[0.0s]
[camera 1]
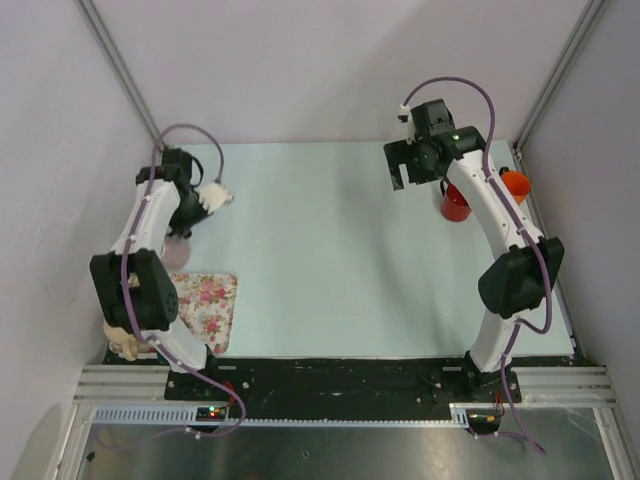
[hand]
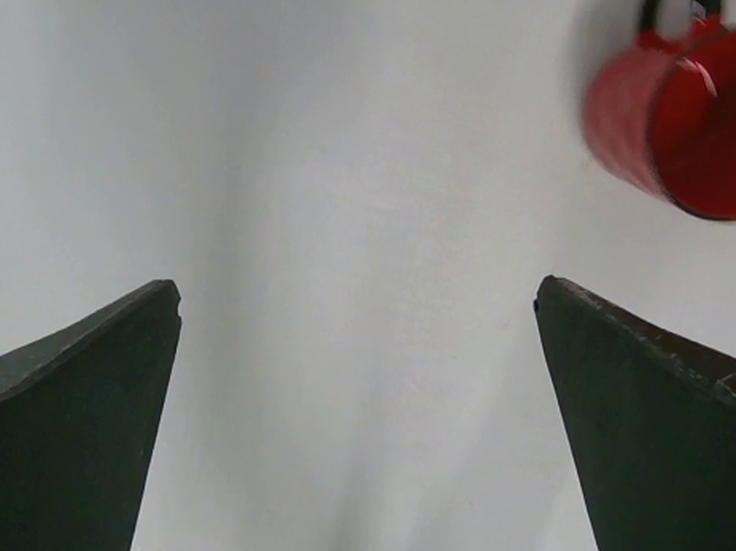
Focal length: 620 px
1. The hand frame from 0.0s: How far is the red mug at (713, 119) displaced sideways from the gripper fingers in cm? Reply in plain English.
About 19.7 centimetres to the right.
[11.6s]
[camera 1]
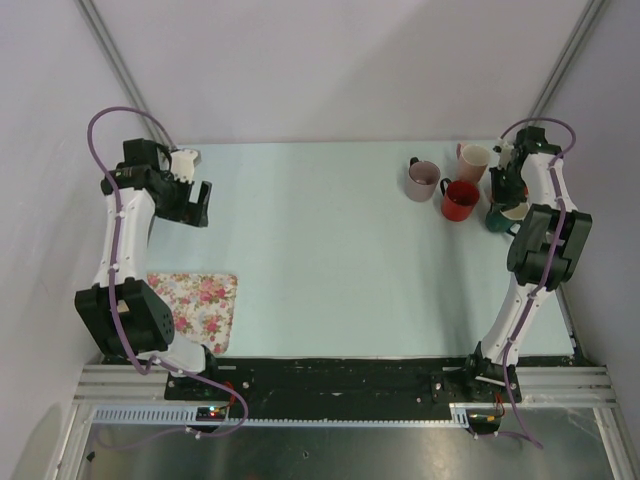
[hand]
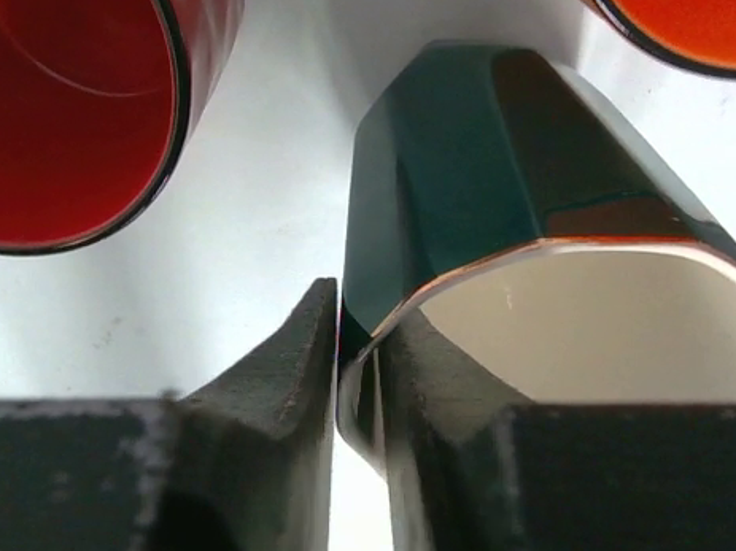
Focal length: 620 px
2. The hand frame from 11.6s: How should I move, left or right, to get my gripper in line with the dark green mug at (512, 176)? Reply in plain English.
Right!
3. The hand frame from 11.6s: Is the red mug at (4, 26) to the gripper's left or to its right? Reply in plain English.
left
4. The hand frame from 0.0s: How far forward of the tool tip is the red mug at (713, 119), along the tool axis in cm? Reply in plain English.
The red mug at (713, 119): 17.8 centimetres.
